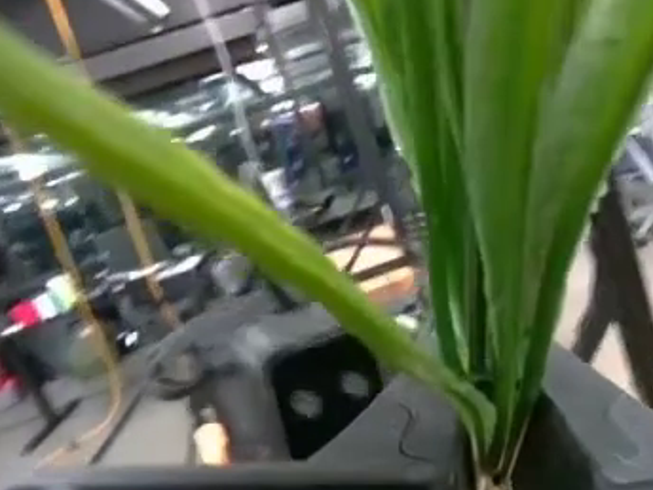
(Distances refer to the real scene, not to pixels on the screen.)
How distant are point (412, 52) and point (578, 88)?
0.022 m

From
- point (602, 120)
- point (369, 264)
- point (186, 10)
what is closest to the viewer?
point (602, 120)

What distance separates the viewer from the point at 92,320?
4426mm

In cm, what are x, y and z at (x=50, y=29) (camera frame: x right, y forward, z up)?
(-177.4, 434.9, 141.2)

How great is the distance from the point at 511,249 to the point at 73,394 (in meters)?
4.958

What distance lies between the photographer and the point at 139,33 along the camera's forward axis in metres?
4.349

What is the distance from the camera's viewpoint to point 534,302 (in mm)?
78

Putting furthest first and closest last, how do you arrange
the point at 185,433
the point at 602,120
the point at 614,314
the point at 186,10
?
the point at 186,10 → the point at 185,433 → the point at 614,314 → the point at 602,120

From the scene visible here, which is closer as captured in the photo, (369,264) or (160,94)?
(369,264)

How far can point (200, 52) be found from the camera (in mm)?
4393

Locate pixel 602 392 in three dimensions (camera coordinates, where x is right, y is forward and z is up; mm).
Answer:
(33, 70, -18)

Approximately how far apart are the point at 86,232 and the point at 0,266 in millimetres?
620

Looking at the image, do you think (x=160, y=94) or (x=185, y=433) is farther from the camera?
(x=160, y=94)

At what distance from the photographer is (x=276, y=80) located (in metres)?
4.309

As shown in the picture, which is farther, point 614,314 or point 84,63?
point 84,63

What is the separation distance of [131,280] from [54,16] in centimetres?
179.8

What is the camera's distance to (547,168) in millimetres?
72

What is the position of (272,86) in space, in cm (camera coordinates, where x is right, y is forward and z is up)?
(-35.0, 430.7, 108.2)

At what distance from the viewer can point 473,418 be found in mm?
71

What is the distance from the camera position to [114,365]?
4.515m

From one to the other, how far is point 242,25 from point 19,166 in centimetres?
176.2

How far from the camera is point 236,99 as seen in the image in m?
4.334

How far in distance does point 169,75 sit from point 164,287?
1.450 meters
